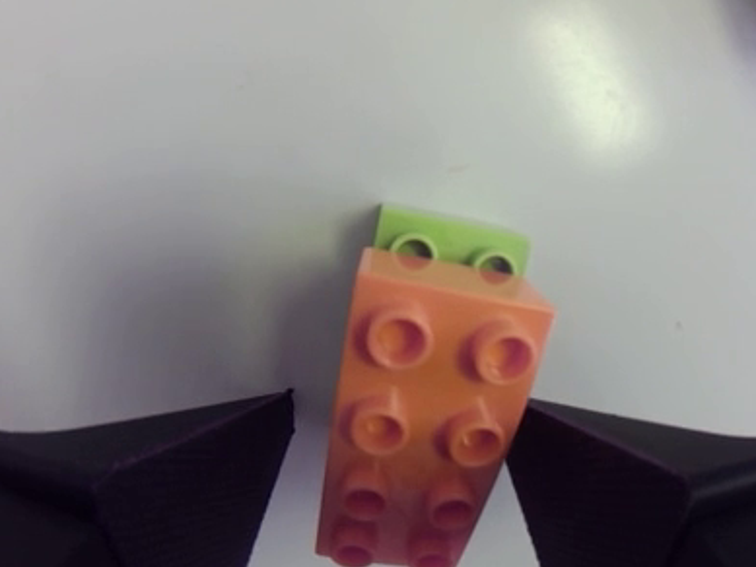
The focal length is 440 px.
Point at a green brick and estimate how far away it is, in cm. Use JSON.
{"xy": [453, 237], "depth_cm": 10.3}
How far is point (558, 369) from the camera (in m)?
0.11
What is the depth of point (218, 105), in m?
0.09
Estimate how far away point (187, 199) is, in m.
0.10
